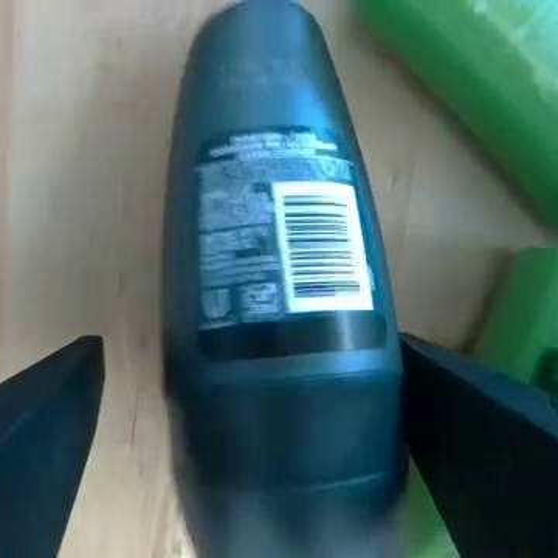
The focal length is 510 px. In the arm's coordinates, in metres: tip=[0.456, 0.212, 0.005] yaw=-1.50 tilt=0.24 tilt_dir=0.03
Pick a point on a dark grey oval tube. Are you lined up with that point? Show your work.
Dark grey oval tube: at (281, 233)
Where the gripper would land: (259, 365)
Error right in the image: about 0.000 m
Error up in the image: about 0.029 m
Image right, in the arm's axes = (cos(yaw), sin(yaw)) = (cos(-1.50), sin(-1.50)) = (0.071, -0.997)
Image up, in the arm's axes = (-sin(yaw), cos(yaw)) = (0.997, 0.071)
Move = error right * image right + error up * image up = 0.000 * (0.071, -0.997) + 0.029 * (0.997, 0.071) = (0.029, 0.002) m
Target = tip + move = (0.456, 0.212) + (0.029, 0.002) = (0.485, 0.214) m
Distance to move = sqrt(0.029^2 + 0.002^2) = 0.029 m
Lined up (within 0.02 m)? 0.029 >= 0.02, so no
